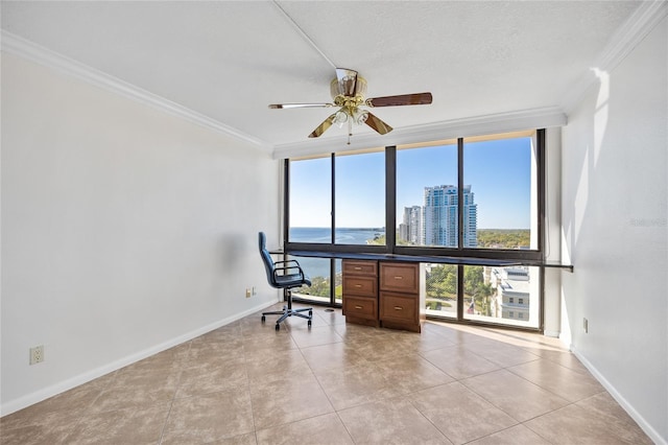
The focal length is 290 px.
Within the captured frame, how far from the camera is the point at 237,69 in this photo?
2404 millimetres

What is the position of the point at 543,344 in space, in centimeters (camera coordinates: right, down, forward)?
(226, 131, 317)

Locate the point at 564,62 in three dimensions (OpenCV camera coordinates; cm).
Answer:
(180, -125, 229)

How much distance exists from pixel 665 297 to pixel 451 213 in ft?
7.57

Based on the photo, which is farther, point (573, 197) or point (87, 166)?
point (573, 197)

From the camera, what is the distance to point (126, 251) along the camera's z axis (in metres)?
2.72

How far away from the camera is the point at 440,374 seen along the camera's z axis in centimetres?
255

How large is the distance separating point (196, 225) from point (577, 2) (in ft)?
12.2

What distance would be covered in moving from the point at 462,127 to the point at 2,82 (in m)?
4.19

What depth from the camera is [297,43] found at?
6.70 feet

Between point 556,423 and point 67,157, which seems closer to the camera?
point 556,423

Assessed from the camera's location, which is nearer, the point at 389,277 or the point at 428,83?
the point at 428,83

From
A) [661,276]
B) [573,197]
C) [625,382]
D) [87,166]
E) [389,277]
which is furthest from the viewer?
[389,277]

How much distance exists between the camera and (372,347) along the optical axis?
3156 mm

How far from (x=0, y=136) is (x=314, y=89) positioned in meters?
2.30

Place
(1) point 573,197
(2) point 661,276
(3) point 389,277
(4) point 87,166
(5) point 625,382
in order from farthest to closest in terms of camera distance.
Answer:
(3) point 389,277 → (1) point 573,197 → (4) point 87,166 → (5) point 625,382 → (2) point 661,276

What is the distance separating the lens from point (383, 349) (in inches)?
122

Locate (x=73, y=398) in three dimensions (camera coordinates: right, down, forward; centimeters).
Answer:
(-195, 131, 219)

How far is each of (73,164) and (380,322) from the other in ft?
11.5

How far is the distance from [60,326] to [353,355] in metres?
2.47

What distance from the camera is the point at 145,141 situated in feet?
9.50

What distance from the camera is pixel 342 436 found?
1.79 m

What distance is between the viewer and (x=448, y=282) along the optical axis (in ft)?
12.9
